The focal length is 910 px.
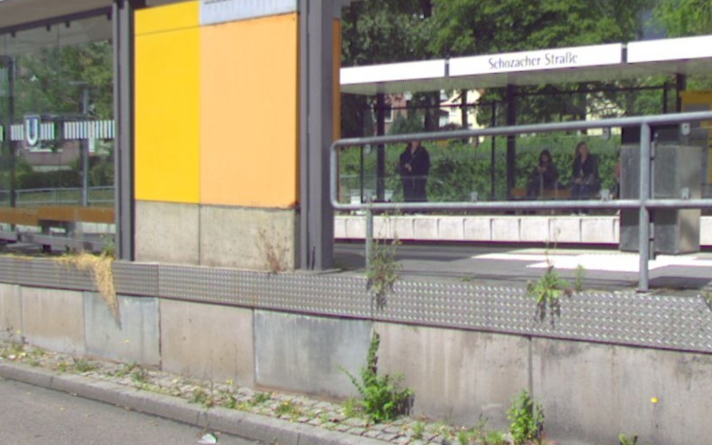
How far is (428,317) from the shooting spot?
552 centimetres

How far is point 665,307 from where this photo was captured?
4.45 meters

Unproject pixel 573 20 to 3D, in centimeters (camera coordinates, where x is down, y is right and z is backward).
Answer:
(-755, 836, -3442)

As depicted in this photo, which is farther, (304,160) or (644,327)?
(304,160)

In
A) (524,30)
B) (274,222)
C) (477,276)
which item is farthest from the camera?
(524,30)

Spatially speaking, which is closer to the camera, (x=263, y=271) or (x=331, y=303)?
(x=331, y=303)

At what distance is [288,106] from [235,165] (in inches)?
28.6

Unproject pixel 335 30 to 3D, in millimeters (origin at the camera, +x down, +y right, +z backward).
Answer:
(-1299, -141, -6295)

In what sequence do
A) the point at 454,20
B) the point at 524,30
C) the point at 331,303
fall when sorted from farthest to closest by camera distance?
the point at 524,30, the point at 454,20, the point at 331,303

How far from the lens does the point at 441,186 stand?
31.1 meters

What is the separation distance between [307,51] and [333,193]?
96 cm

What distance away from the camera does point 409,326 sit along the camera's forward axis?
5625mm

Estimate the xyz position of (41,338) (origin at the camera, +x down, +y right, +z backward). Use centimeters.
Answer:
(107, -299, -884)

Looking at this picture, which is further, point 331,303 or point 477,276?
point 331,303

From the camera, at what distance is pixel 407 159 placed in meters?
19.1

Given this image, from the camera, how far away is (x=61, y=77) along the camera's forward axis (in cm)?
6080

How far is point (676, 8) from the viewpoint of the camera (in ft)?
209

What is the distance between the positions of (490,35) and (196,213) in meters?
31.6

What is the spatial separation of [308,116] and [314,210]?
2.08 ft

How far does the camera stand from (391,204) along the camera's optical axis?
5.84m

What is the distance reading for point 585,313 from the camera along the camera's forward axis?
4.80 metres

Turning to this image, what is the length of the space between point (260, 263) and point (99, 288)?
199cm

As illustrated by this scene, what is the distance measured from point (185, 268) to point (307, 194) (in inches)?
55.9
